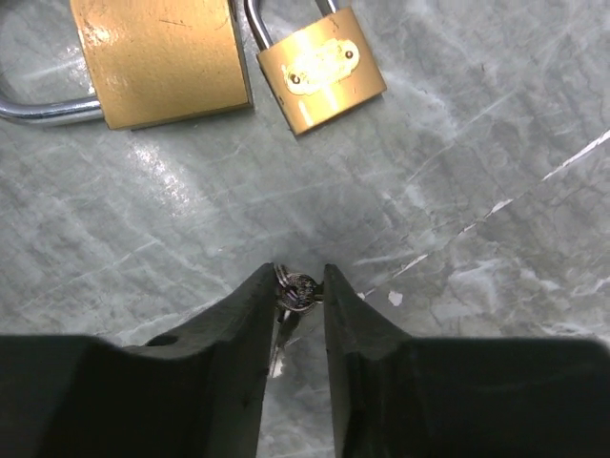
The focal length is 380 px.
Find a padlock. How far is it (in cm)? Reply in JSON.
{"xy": [320, 72], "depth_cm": 12.8}
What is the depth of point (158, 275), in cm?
15.1
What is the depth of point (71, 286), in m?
0.151
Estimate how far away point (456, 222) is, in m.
0.151
